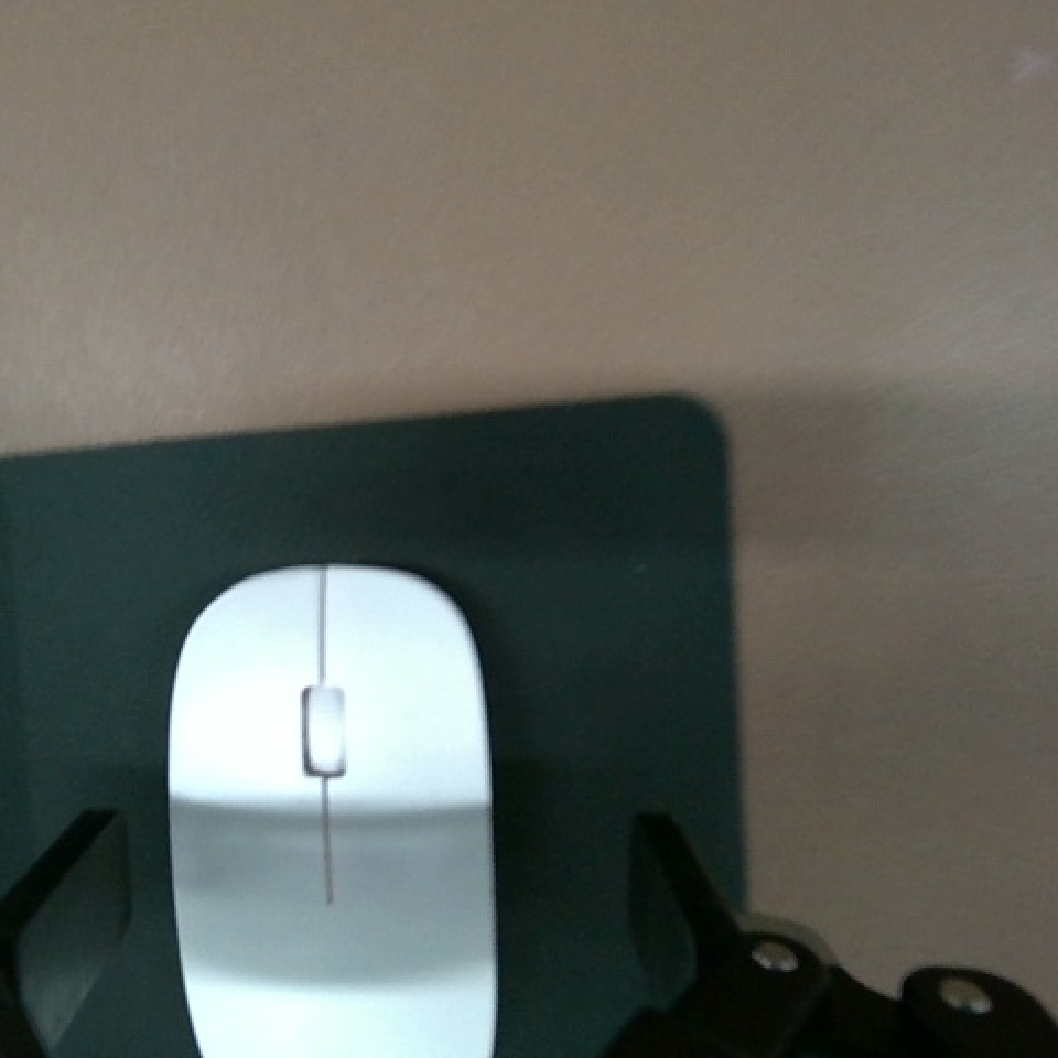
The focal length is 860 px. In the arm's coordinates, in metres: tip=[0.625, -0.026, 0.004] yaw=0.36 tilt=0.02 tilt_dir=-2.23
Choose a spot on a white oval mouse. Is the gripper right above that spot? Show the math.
White oval mouse: at (331, 818)
Going straight down, the gripper lands at: (378, 861)
Offset right in the picture ≈ -0.008 m
Offset up in the picture ≈ 0.014 m
Picture right, in the arm's axes = (cos(yaw), sin(yaw)) = (cos(0.36), sin(0.36)) = (0.936, 0.352)
Picture up, in the arm's axes = (-sin(yaw), cos(yaw)) = (-0.352, 0.936)
Move = offset right × picture right + offset up × picture up = -0.008 × (0.936, 0.352) + 0.014 × (-0.352, 0.936) = (-0.012, 0.010) m
Goal = tip + move = (0.625, -0.026) + (-0.012, 0.010) = (0.613, -0.016) m
Distance to move = √((-0.012)² + 0.010²) = 0.016 m
Lined up (within 0.02 m)? 0.016 < 0.02, so yes
